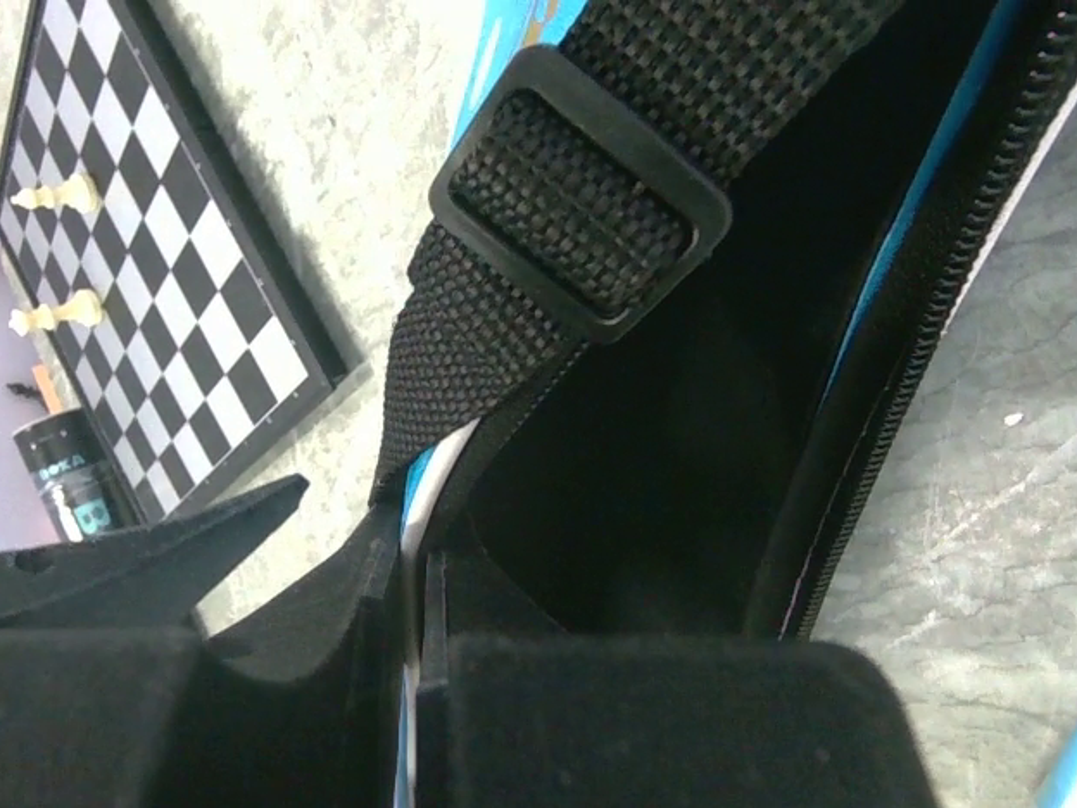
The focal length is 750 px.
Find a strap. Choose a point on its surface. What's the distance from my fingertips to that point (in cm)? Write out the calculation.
Where the fingertips would meet: at (421, 505), depth ≈ 14.9 cm
Strap: at (627, 119), depth ≈ 7.6 cm
Ahead = object depth - fingertip depth = 7.6 - 14.9 = -7.3 cm
Right of the fingertips ≈ 2.4 cm
Down from the fingertips ≈ -4.8 cm
Total distance = √(ahead² + right² + down²) = √((-7.3)² + 2.4² + (-4.8)²) = 9.1 cm
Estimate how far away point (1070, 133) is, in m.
0.174
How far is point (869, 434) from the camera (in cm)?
16.9
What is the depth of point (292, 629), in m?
0.078
